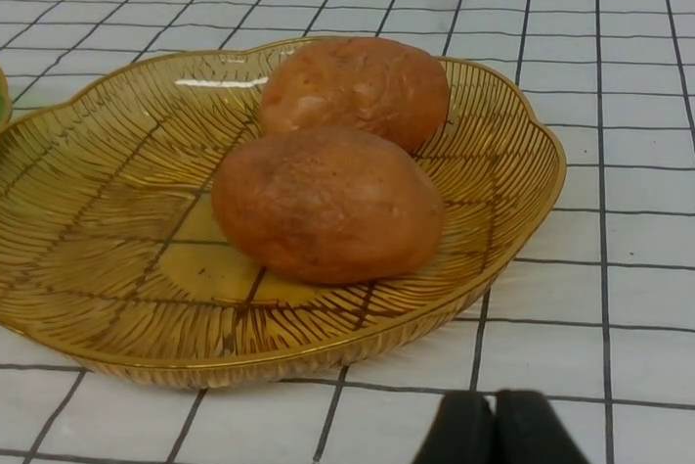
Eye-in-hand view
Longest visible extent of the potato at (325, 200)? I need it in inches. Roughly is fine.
4 in.
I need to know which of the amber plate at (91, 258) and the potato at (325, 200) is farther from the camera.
The amber plate.
